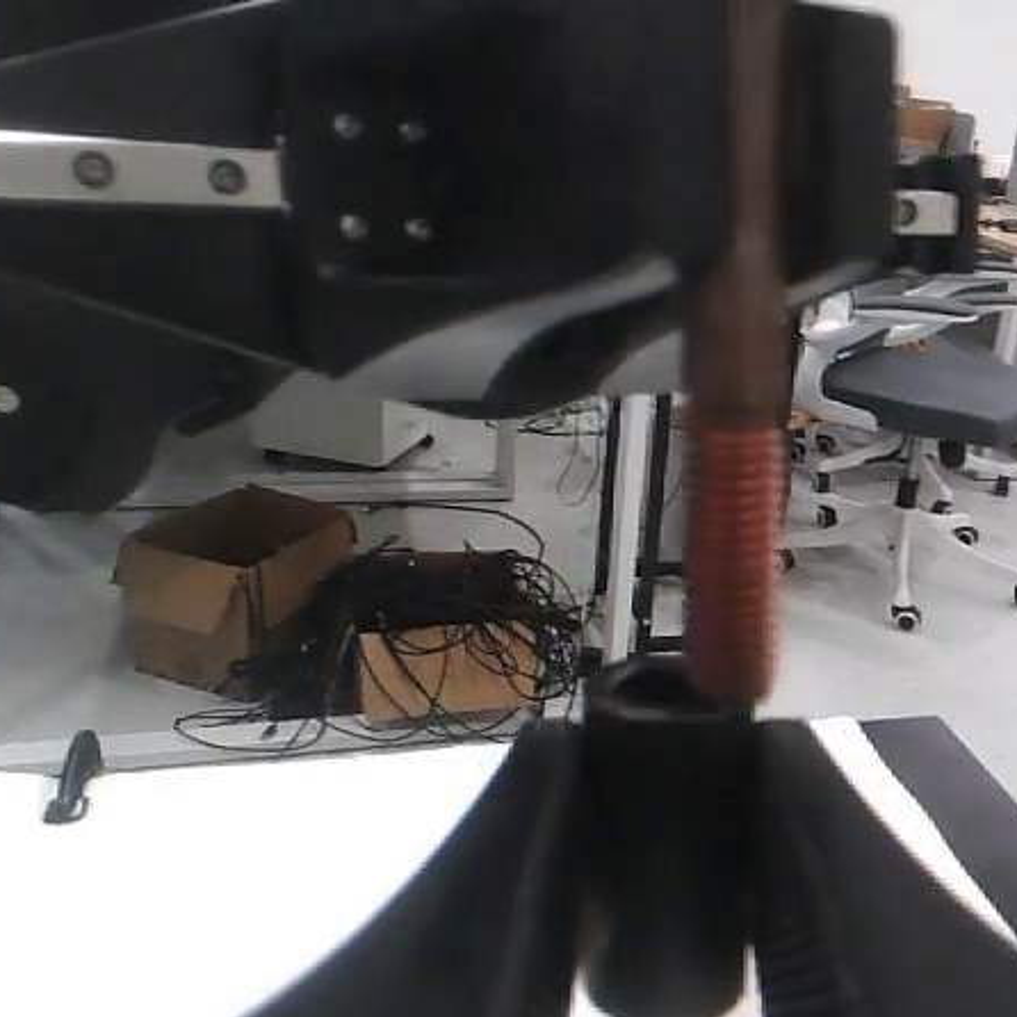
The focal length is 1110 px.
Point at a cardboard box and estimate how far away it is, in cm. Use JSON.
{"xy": [215, 575], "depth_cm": 200.5}
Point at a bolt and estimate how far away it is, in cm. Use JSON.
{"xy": [224, 176], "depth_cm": 14.1}
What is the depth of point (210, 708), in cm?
204.6
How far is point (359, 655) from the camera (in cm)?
197.3
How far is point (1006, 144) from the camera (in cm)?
462.1
